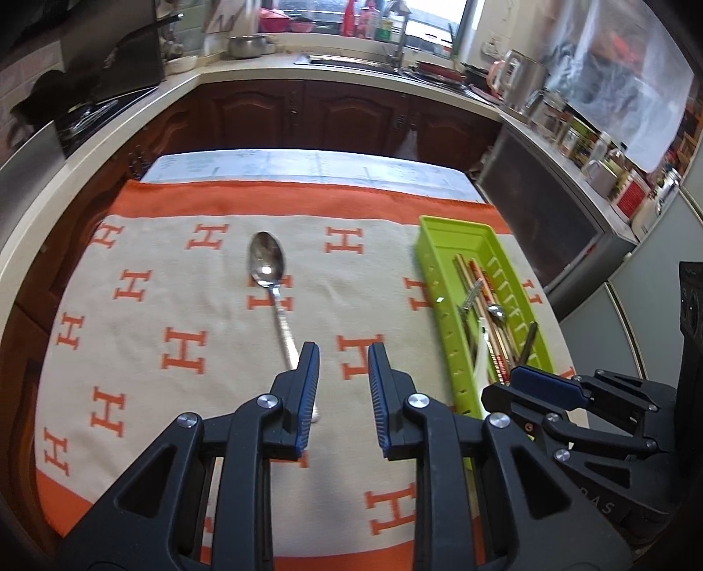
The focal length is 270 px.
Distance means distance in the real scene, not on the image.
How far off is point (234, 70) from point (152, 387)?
2.711ft

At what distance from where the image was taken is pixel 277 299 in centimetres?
25.7

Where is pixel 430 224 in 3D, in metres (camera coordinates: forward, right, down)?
(0.316, 0.104, -0.063)

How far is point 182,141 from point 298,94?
37.1cm

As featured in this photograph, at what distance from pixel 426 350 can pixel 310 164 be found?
0.35 meters

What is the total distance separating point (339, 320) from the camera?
0.26m

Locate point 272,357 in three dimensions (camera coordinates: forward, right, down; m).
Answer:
(0.222, -0.063, 0.070)

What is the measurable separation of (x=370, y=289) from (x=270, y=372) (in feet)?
0.43

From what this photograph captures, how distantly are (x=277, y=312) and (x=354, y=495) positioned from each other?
17.7 cm

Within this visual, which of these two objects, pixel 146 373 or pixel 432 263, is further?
pixel 432 263

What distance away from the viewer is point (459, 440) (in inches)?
2.53

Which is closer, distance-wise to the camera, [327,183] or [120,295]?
[120,295]

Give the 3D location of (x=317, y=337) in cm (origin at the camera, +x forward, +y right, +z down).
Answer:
(24.2, -2.5, 5.5)

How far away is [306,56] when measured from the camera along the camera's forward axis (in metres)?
0.83

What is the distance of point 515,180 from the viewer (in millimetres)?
729

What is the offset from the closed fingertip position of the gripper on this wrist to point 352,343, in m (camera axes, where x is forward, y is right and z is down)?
(0.112, 0.007, 0.027)

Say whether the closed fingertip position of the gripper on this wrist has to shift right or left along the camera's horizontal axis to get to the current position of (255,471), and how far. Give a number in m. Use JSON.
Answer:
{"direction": "left", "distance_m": 0.021}

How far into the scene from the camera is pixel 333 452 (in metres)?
0.18

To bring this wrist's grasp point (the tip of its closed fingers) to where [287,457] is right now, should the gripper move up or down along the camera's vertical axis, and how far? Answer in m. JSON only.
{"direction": "down", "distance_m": 0.018}

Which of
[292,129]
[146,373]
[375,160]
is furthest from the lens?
[292,129]

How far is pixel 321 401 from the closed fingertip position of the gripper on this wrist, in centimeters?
10.3

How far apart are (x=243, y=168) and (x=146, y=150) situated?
0.29 m

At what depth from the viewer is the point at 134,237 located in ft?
0.89

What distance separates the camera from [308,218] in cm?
33.5

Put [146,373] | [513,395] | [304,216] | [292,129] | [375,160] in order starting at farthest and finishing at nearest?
1. [292,129]
2. [375,160]
3. [304,216]
4. [146,373]
5. [513,395]

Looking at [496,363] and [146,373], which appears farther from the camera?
[496,363]

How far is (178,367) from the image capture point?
0.20 meters
